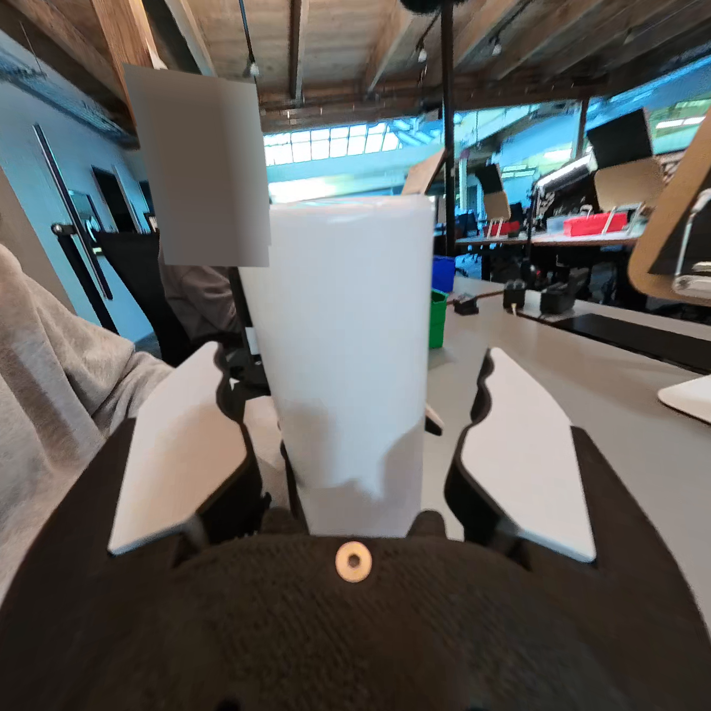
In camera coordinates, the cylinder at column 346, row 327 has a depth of 0.1 m.
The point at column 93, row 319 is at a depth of 3.6 m.
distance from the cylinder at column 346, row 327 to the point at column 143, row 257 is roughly 1.3 m
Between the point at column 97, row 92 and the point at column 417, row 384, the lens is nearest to the point at column 417, row 384.
